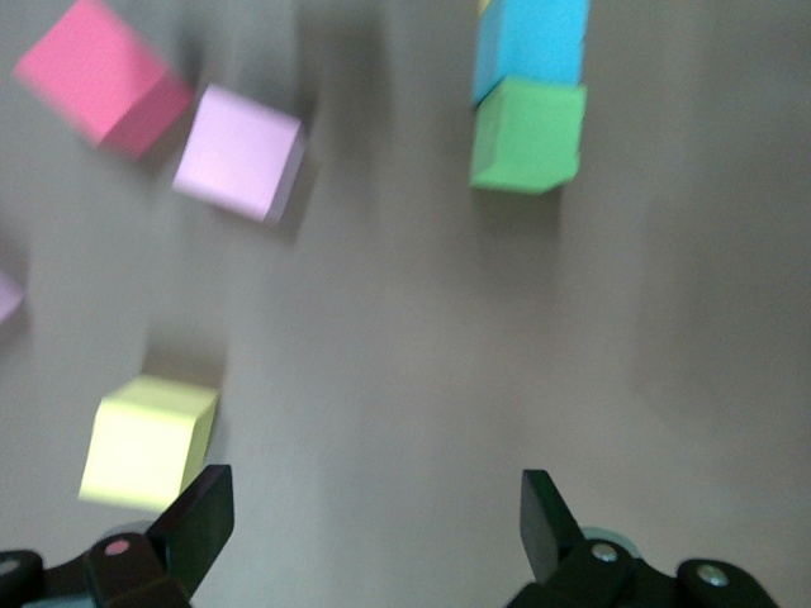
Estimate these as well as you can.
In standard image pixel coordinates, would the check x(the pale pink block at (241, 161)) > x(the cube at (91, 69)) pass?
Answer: Yes
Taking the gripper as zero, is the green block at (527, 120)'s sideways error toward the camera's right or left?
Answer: Right
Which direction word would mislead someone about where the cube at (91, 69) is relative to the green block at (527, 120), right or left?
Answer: Right
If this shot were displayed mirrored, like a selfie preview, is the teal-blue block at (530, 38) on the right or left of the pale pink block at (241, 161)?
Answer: Left
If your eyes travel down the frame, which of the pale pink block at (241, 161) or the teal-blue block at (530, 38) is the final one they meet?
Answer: The pale pink block
